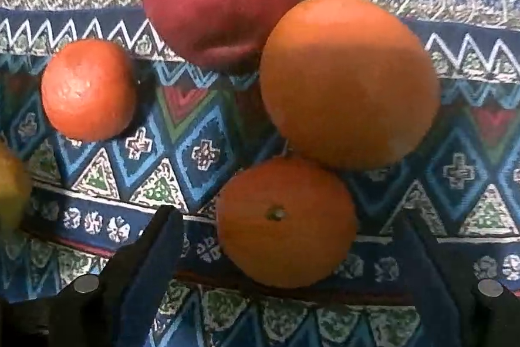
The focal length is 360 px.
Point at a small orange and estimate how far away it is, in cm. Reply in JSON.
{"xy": [286, 221], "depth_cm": 10.0}
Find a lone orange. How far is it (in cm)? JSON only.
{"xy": [89, 89], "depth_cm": 12.7}
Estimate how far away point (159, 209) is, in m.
0.11
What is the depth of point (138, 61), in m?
0.17
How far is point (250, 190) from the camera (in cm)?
10.8
